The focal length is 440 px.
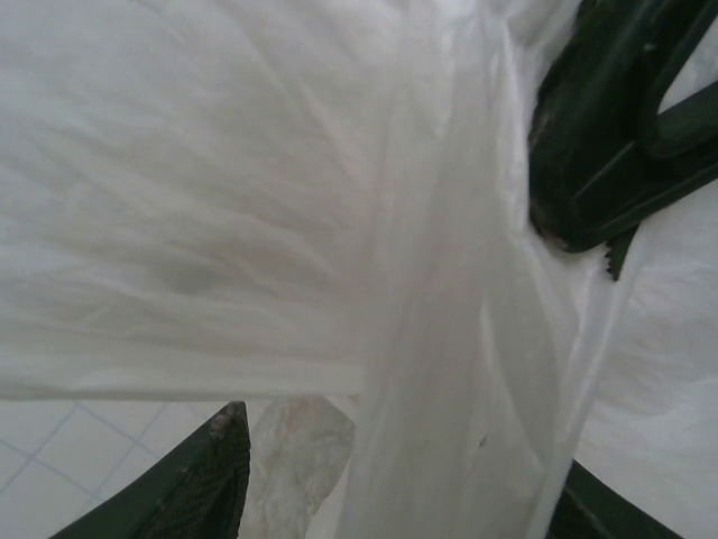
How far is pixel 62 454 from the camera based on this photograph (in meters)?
0.464

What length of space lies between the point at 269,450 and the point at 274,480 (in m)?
0.042

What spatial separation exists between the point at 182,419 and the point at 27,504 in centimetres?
16.5

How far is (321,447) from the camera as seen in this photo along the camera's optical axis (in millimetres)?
502

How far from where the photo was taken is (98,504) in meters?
0.490

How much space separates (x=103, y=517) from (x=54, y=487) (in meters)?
0.534

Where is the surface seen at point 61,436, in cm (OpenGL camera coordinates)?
(-31.5, -17.5, -46.2)

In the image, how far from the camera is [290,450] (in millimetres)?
526

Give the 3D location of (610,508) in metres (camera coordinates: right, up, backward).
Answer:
(0.034, -0.032, -0.058)

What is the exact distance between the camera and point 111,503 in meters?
0.056

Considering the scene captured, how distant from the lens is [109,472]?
49.5cm

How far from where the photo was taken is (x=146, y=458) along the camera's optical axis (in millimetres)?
522

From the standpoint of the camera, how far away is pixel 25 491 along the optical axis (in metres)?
0.444

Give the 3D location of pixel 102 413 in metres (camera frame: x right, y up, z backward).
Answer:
(-0.285, -0.159, -0.487)

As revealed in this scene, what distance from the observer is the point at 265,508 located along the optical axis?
19.08 inches
